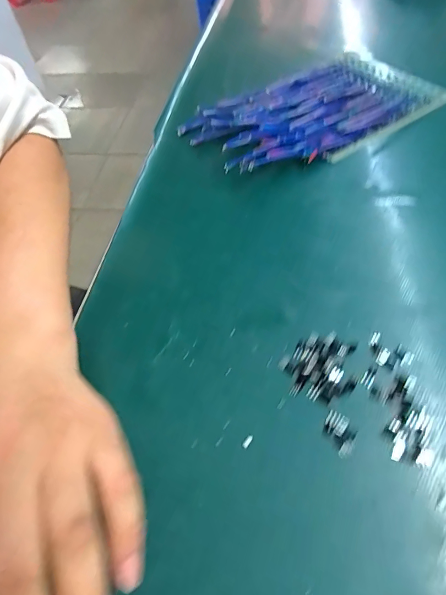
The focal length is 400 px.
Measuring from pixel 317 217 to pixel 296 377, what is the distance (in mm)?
159

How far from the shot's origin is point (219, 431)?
252 mm

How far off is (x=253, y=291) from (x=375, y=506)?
0.507ft

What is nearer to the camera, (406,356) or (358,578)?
(358,578)

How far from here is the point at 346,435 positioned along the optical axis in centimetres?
24.5

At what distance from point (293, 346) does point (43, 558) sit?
7.00 inches

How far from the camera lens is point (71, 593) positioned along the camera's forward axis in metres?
0.157

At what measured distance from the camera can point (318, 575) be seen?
21.2 cm

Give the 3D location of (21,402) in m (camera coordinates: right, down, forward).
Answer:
(-0.096, 0.049, 0.197)

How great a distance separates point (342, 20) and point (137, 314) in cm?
191.2

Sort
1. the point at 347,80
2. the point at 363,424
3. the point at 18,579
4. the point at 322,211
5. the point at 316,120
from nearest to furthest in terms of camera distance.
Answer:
the point at 18,579, the point at 363,424, the point at 322,211, the point at 316,120, the point at 347,80

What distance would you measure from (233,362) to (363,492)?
0.103 metres

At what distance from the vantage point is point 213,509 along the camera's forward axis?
0.759 feet

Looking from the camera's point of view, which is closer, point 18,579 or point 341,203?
point 18,579

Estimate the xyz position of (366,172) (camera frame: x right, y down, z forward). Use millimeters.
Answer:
(143, -125, 381)

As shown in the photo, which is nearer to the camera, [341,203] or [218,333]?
[218,333]

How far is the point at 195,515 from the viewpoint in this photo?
0.231 m

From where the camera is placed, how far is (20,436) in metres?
0.183

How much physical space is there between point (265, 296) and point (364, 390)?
95mm

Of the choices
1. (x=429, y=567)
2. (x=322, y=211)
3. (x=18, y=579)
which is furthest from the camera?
(x=322, y=211)

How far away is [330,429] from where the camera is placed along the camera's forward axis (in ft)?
0.814

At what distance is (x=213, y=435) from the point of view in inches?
9.90

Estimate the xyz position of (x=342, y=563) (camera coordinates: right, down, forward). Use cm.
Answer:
(5.9, 12.9, 21.4)
